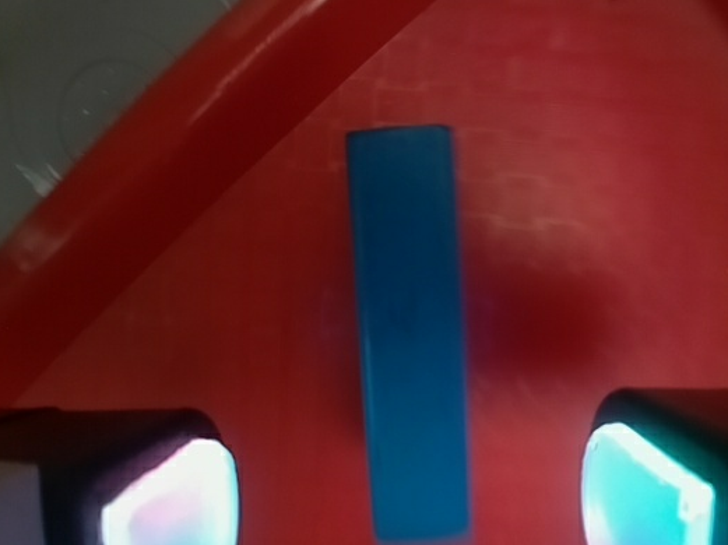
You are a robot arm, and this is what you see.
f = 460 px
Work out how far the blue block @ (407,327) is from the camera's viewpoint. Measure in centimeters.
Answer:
~10.9cm.
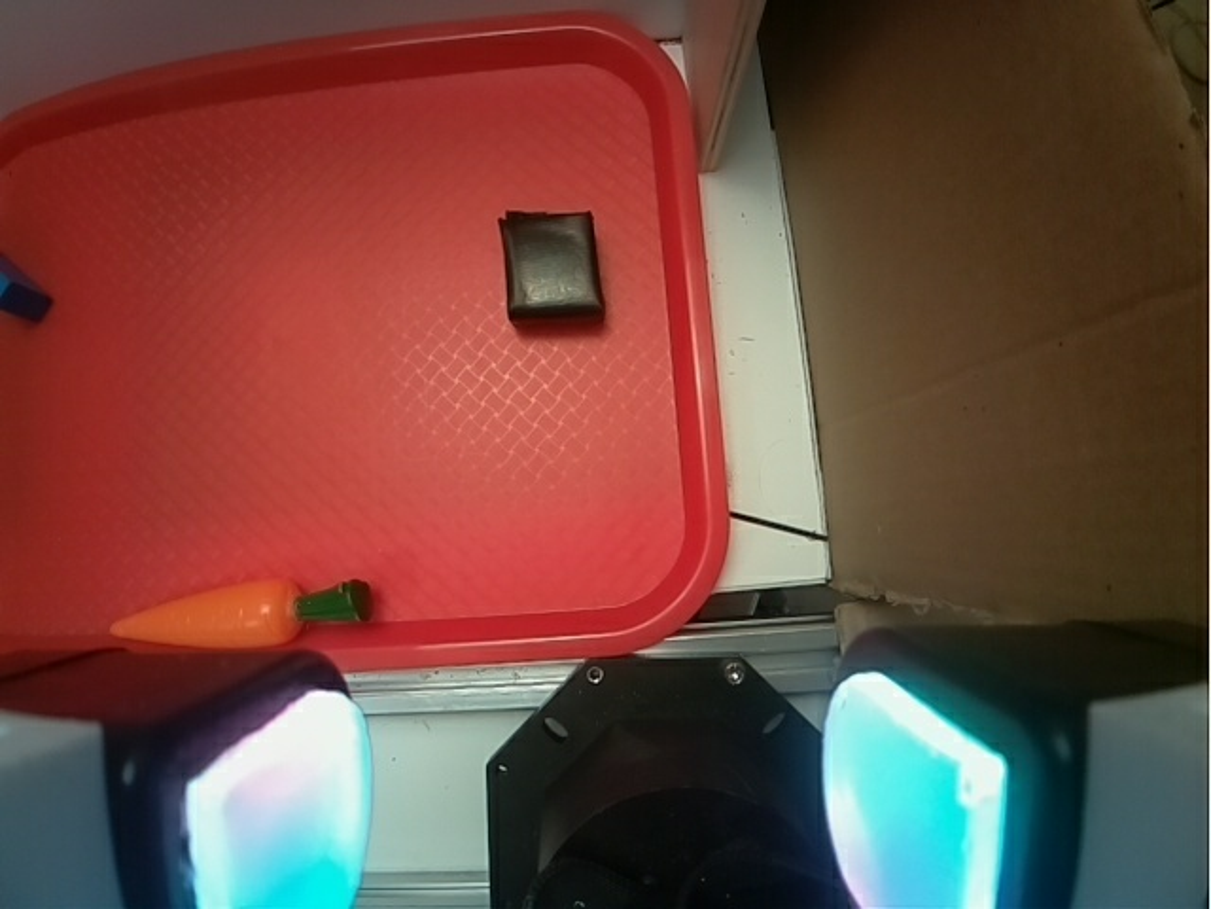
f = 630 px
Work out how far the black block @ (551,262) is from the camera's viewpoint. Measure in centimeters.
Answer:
~30.2cm.
